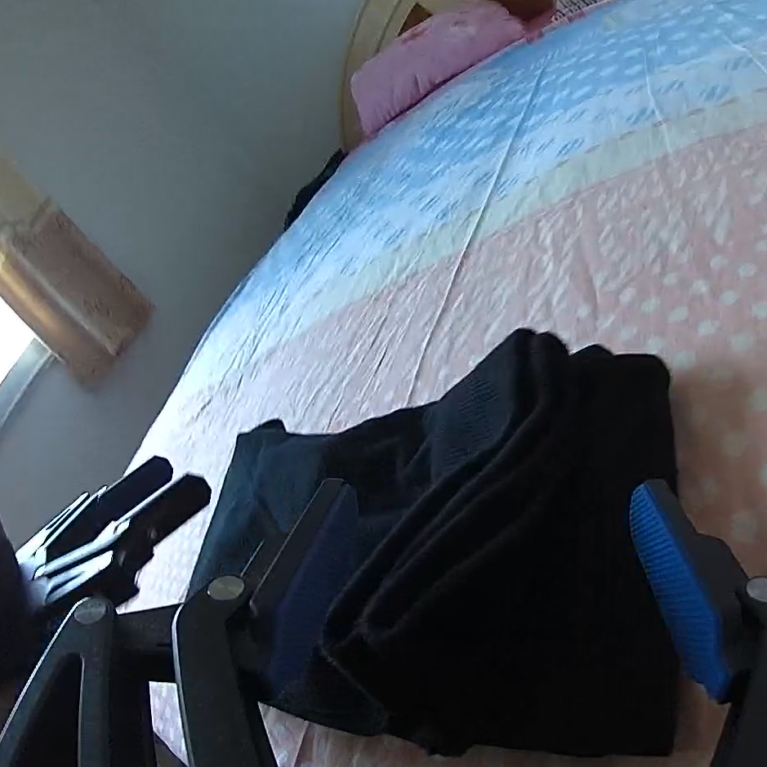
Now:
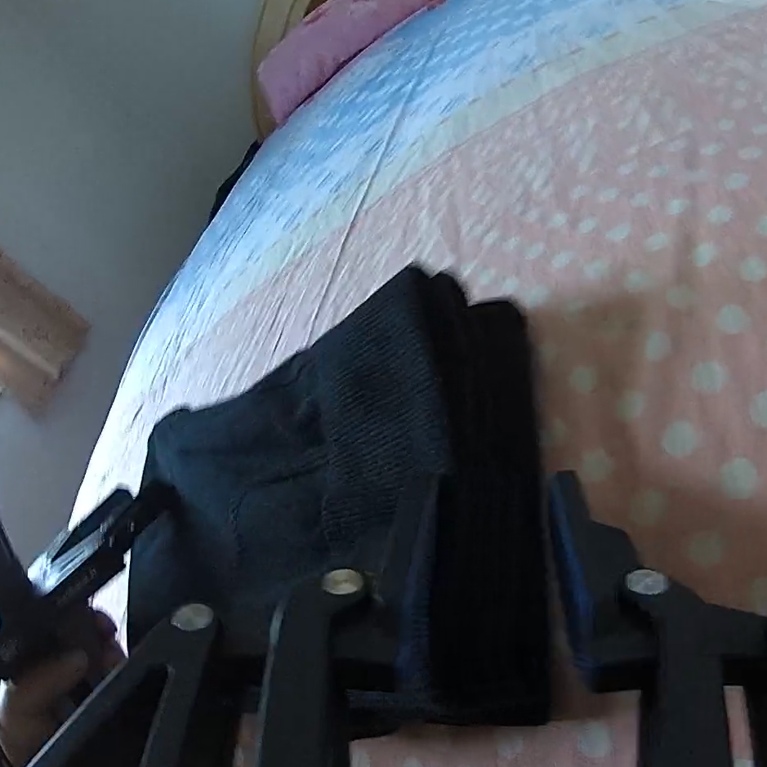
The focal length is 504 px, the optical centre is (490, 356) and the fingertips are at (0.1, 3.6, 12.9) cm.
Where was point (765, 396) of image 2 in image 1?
out of view
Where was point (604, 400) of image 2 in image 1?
[754, 465]
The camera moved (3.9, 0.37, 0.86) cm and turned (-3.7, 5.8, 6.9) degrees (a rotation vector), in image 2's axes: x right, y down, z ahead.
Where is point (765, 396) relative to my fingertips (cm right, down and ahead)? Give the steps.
In image 1: out of view, so can't triangulate
Depth by eye ≈ 11.3 cm
Right of the camera ≈ 6.9 cm
Down from the camera ≈ 1.0 cm
Offset = (right, down, depth) - fingertips = (6.9, 1.0, 11.3) - (0.1, 3.6, 12.9) = (6.8, -2.6, -1.6) cm
Would the fingertips close on that exact spot? no
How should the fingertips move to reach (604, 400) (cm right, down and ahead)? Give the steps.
In image 1: (754, 465)
Lens distortion: too large to triangulate
Depth by eye ≈ 14.3 cm
Right of the camera = (x - centre x) · depth / focal length = (604 - 490) · 14.3 / 504 = 3.2 cm
Down from the camera = (y - centre y) · depth / focal length = (400 - 356) · 14.3 / 504 = 1.2 cm
Offset = (right, down, depth) - fingertips = (3.2, 1.2, 14.3) - (0.1, 3.6, 12.9) = (3.1, -2.4, 1.4) cm
Would the fingertips close on that exact spot? no
